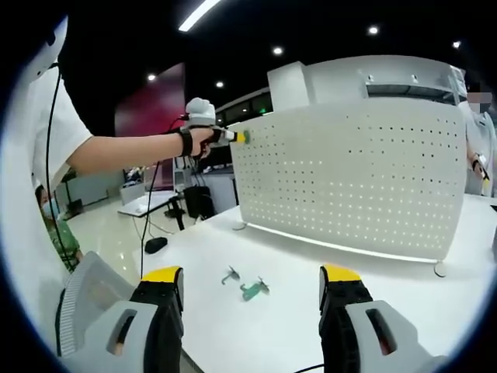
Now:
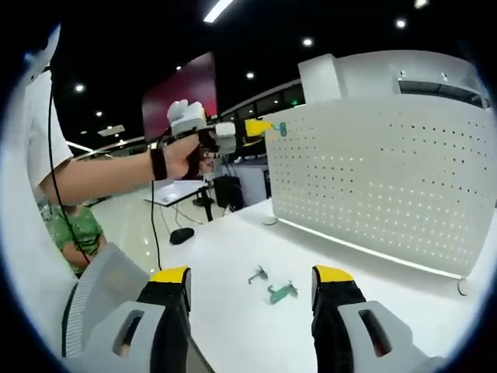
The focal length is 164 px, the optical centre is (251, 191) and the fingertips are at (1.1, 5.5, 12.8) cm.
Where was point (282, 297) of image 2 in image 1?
[255, 294]
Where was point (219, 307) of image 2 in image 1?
[196, 307]
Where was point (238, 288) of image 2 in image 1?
[214, 288]
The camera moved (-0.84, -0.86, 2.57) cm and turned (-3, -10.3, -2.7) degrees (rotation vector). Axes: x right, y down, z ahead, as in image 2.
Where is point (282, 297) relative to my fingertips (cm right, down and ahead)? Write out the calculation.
Same point in image 1: (255, 294)
Lens distortion: too large to triangulate
Depth ≈ 26.5 cm
Right of the camera ≈ 6.1 cm
Down from the camera ≈ 20.4 cm
Offset = (right, down, depth) - fingertips = (6.1, 20.4, 26.5) - (1.1, 5.5, 12.8) = (5.0, 14.9, 13.7) cm
Between the fingers? no
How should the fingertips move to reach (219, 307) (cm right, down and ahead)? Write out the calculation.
Same point in image 1: (196, 307)
Lens distortion: too large to triangulate
Depth ≈ 25.8 cm
Right of the camera ≈ -6.2 cm
Down from the camera ≈ 22.6 cm
Offset = (right, down, depth) - fingertips = (-6.2, 22.6, 25.8) - (1.1, 5.5, 12.8) = (-7.3, 17.1, 13.0) cm
Between the fingers? no
